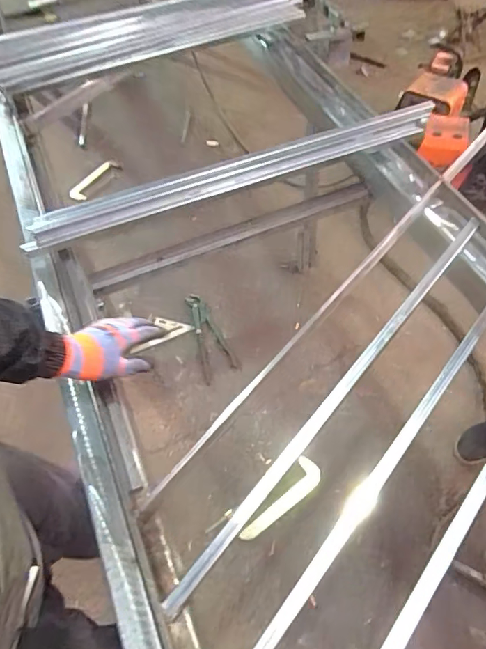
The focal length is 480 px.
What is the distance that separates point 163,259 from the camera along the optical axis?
102.8 cm

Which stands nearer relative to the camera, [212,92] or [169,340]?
[169,340]

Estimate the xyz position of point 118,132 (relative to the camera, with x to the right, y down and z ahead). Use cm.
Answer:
(-60.6, -94.0, 245.8)

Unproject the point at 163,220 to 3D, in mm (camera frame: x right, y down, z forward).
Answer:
(-320, -419, 1999)

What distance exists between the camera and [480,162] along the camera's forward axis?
1859 mm

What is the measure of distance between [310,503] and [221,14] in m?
1.299

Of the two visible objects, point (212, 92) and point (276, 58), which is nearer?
point (276, 58)

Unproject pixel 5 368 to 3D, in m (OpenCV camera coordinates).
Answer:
(-0.282, 0.055, 0.589)

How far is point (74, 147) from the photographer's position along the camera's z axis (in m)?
2.290

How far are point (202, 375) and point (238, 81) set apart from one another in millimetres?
1598

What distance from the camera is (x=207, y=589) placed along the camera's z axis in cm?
124.9

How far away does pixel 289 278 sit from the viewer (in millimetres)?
1797

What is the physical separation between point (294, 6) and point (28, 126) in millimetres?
732

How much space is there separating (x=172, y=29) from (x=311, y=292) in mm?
906

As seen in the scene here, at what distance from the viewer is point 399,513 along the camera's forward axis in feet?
4.299

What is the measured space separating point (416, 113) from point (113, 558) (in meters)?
0.980

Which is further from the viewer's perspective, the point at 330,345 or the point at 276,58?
the point at 330,345

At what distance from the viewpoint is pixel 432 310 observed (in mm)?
1680

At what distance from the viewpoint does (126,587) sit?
577 millimetres

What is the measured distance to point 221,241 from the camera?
1.039 meters

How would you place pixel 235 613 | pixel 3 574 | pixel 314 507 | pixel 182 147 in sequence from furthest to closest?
pixel 182 147 > pixel 314 507 > pixel 235 613 > pixel 3 574

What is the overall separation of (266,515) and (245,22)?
1308 millimetres

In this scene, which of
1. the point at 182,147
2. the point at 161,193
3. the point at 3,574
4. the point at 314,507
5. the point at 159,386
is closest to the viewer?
the point at 3,574
